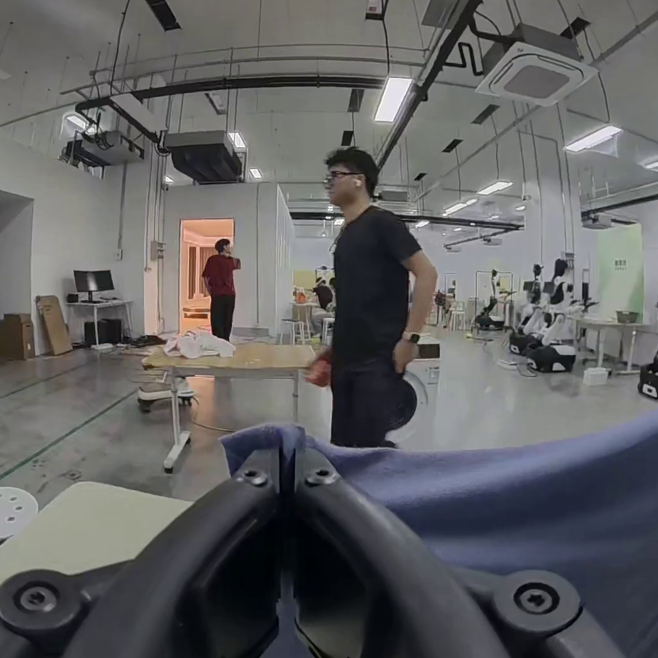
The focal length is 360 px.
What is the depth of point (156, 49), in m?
5.185
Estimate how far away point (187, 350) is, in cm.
203.1
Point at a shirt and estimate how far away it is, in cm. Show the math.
Position in the image: (374, 244)
Endpoints: (355, 364), (385, 210)
Apparent span = √((385 − 355)² + (364 − 210)²) = 157 px
Actual span ≈ 63.9 cm
Distance = focal length × actual span / apparent span = 360 × 63.9 / 157 = 146.5 cm
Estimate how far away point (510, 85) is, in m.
2.858
